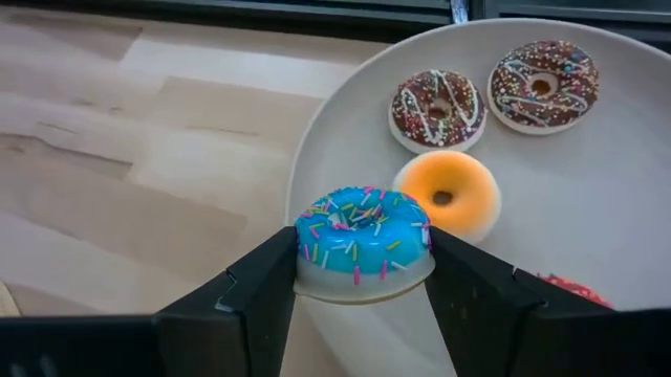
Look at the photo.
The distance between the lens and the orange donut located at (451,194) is 0.161 metres.
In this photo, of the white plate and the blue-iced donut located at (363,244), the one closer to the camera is the blue-iced donut.
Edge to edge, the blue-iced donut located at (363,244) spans 0.035 metres.
